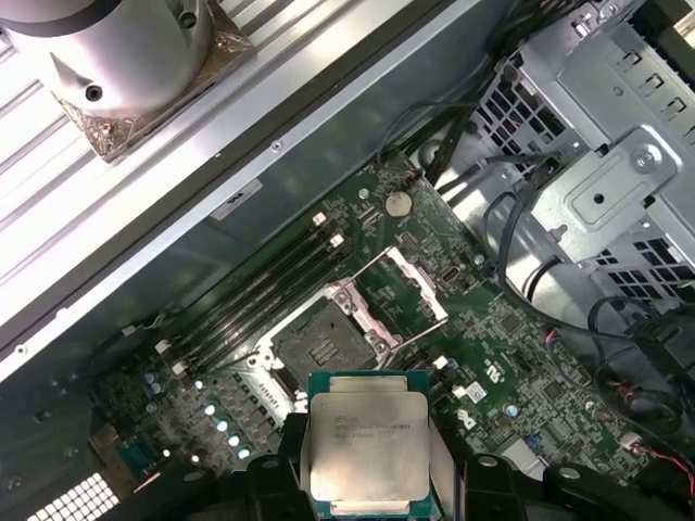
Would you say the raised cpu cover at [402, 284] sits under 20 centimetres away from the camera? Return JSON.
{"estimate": false}
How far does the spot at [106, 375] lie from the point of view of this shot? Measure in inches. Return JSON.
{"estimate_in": 12.6}
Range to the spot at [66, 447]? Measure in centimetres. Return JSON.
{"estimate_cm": 25.4}
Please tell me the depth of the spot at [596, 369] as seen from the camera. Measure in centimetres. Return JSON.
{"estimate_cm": 31.1}
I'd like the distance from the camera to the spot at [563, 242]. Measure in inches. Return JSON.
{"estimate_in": 9.7}
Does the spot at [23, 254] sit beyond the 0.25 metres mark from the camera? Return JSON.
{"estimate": true}
